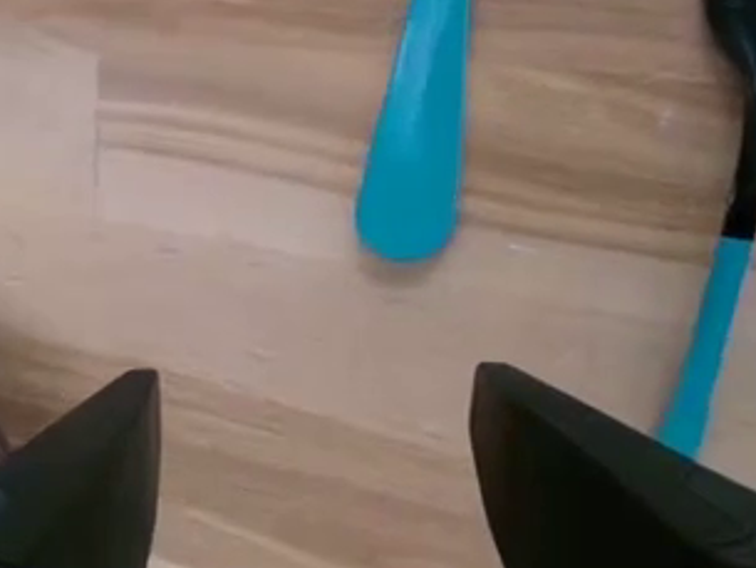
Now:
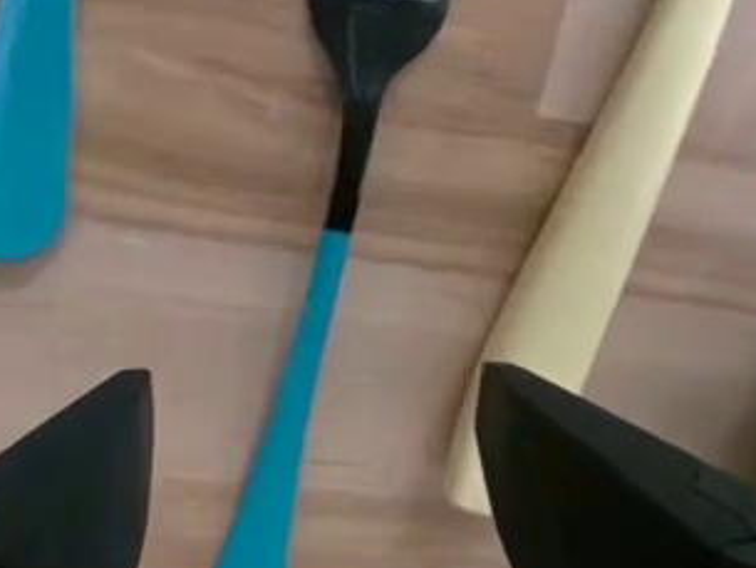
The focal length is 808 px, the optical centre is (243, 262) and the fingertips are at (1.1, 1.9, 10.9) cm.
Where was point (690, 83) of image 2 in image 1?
out of view
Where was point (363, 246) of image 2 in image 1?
out of view
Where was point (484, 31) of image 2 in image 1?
out of view
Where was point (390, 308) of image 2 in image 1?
out of view
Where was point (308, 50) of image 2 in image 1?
[703, 56]
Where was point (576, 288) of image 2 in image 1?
out of view
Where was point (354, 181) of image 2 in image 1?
out of view
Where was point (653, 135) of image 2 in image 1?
out of view
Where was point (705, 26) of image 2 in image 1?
out of view
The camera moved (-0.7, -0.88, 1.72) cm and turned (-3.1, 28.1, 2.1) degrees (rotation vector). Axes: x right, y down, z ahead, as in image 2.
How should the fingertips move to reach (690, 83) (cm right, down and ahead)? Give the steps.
In image 1: out of view, so can't triangulate
Depth by eye ~ 14.2 cm
Right of the camera = (x - centre x) * depth / focal length = (690 - 243) * 14.2 / 808 = 7.9 cm
Down from the camera = (y - centre y) * depth / focal length = (83 - 262) * 14.2 / 808 = -3.1 cm
Offset = (right, down, depth) - fingertips = (7.9, -3.1, 14.2) - (1.1, 1.9, 10.9) = (6.8, -5.0, 3.3) cm
Between the fingers? no
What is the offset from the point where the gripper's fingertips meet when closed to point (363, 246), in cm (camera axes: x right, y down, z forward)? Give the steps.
In image 1: out of view, so can't triangulate
Depth by eye ~ 15.5 cm
Right of the camera = (x - centre x) * depth / focal length = (363 - 243) * 15.5 / 808 = 2.3 cm
Down from the camera = (y - centre y) * depth / focal length = (246 - 262) * 15.5 / 808 = -0.3 cm
Offset = (right, down, depth) - fingertips = (2.3, -0.3, 15.5) - (1.1, 1.9, 10.9) = (1.2, -2.2, 4.6) cm
Between the fingers? no
